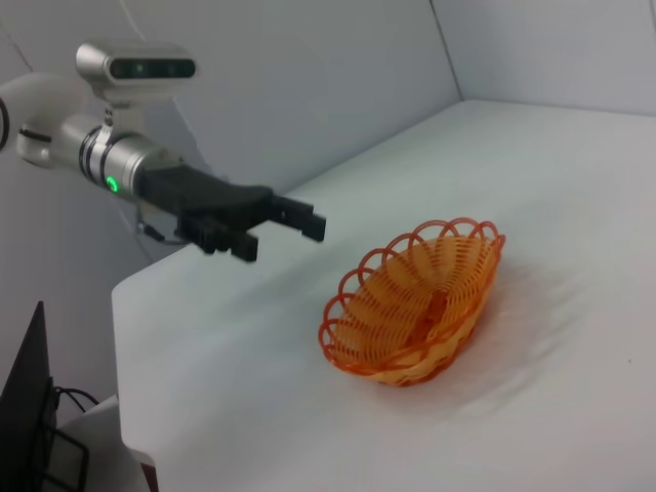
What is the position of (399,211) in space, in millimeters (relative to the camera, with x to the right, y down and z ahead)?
(77, -43, 742)

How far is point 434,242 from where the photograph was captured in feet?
1.75

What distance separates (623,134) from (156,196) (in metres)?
0.49

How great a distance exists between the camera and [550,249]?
533mm

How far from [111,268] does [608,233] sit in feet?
3.39

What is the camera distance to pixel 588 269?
48.5 centimetres

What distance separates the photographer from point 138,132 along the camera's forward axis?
1.803ft

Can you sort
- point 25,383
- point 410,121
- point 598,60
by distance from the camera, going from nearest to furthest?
point 598,60 → point 25,383 → point 410,121

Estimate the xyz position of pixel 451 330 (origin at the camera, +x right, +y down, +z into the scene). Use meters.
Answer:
(0.076, 0.054, 0.404)

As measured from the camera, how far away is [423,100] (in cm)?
103.5

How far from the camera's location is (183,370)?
2.006 ft

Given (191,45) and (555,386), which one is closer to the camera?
(555,386)

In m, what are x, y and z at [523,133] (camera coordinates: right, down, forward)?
(0.241, -0.145, 0.797)

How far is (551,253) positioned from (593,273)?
2.03 inches

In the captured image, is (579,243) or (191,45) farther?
(191,45)

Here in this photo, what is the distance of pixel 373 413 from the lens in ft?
1.44

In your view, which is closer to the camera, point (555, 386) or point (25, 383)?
point (555, 386)

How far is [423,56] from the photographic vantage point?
1011mm

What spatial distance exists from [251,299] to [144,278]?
0.29 meters

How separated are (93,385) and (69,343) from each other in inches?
4.35

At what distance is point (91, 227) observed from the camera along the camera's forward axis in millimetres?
1251

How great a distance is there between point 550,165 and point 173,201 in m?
0.41

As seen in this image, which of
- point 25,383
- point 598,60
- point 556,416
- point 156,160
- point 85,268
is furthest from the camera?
point 85,268
